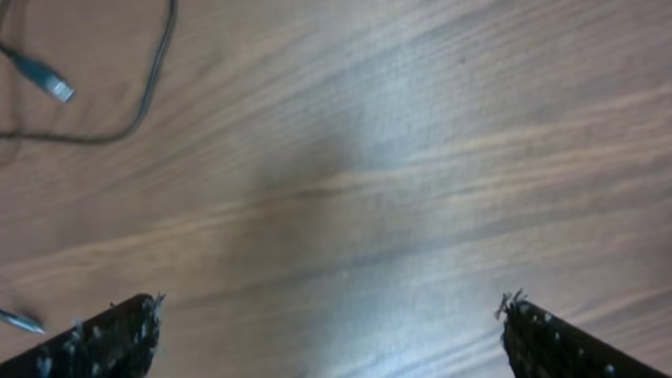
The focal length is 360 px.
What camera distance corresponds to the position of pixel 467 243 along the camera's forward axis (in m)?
0.300

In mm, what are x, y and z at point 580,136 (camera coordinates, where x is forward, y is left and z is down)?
(285, -196, -42)

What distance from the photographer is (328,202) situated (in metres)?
0.300

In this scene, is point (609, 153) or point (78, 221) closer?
point (609, 153)

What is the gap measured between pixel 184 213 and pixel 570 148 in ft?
1.064

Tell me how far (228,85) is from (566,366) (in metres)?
0.285

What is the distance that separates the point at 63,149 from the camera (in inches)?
11.95

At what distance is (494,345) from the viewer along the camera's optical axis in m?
0.310

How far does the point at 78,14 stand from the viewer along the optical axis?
0.949ft

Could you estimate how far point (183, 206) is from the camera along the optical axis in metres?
0.305

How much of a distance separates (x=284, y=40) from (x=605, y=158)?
276 millimetres

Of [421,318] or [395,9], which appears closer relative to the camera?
[395,9]

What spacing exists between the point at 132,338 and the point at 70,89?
294 millimetres

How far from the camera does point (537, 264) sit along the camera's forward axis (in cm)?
30.0

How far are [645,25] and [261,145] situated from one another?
1.028ft

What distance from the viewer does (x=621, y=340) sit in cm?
30.5

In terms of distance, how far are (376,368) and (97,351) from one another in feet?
0.949

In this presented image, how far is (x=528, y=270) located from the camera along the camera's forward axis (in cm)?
30.1

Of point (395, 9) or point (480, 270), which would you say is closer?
point (395, 9)

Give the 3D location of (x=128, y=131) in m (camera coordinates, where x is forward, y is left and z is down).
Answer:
(0.299, 0.175, -0.049)

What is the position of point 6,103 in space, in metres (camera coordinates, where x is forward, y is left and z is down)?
(0.301, 0.280, -0.072)
